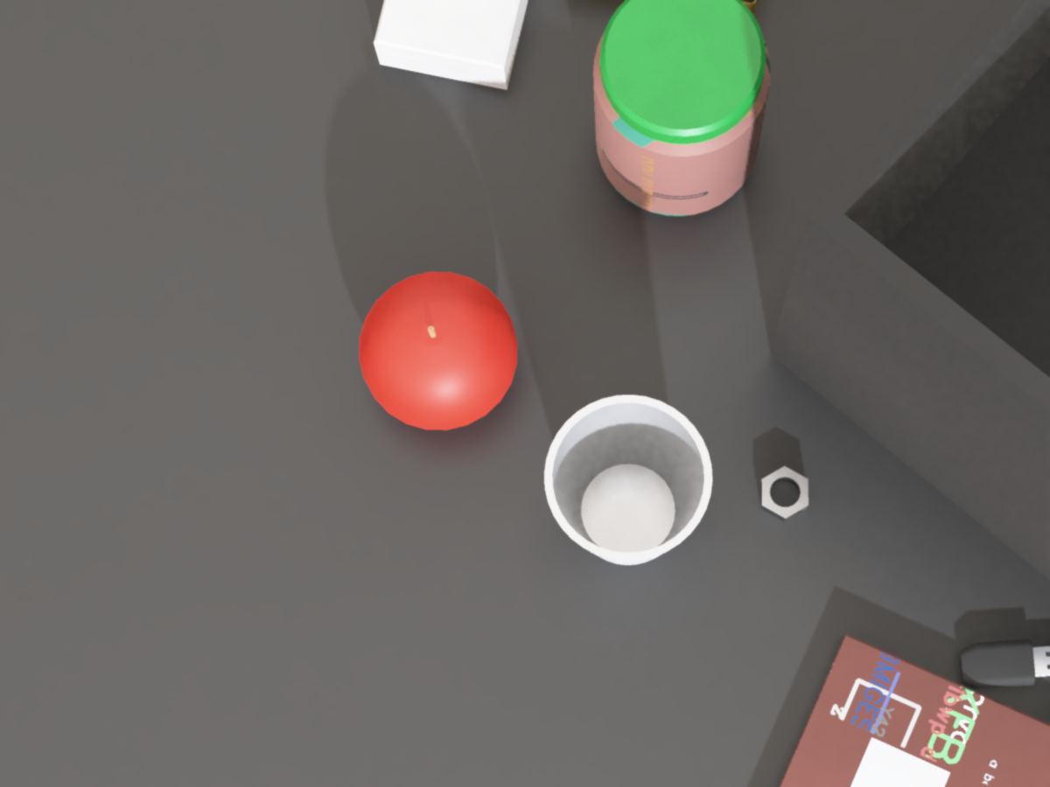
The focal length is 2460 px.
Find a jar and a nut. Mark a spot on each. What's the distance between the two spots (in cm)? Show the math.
Jar: pixel (680, 101), depth ≈ 95.7 cm
Nut: pixel (788, 477), depth ≈ 103.2 cm
Gap in the image plane ≈ 15.7 cm
Depth gap = 103.2 - 95.7 = 7.5 cm
Distance = √(gap in the image plane² + depth gap²) = √(15.7² + 7.5²) = 17.4 cm
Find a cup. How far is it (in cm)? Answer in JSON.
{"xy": [628, 478], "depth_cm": 104.1}
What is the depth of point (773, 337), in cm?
105.4
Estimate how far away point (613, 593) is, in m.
1.036
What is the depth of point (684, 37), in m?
0.962
